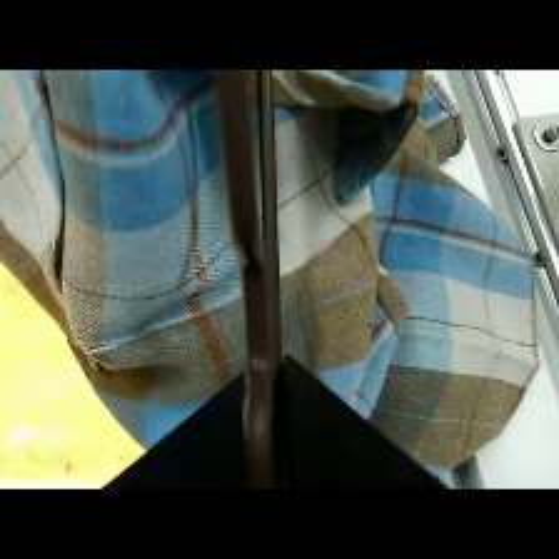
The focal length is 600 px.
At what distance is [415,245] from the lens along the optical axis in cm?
28.1

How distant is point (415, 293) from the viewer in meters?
0.280

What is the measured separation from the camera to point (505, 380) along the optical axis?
0.299 m

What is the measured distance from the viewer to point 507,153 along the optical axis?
14.14 inches

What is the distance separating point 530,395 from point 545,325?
4.2 cm

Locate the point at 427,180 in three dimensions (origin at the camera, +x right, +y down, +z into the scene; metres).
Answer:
(0.079, -0.052, 0.284)

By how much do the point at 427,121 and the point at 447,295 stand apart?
0.112 meters

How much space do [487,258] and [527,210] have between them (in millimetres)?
81

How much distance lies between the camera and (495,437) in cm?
30.4

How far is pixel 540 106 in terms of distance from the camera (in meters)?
0.366

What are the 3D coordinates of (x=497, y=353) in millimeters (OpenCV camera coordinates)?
(116, 31, 294)

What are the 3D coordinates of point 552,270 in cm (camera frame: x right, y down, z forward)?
(16.6, -1.1, 34.1)

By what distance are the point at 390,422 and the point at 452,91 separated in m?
0.208

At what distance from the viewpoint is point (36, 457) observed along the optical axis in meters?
0.266

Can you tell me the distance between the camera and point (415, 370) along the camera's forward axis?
27.8 centimetres

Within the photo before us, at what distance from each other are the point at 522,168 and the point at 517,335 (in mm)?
112

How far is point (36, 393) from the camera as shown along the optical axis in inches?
10.68
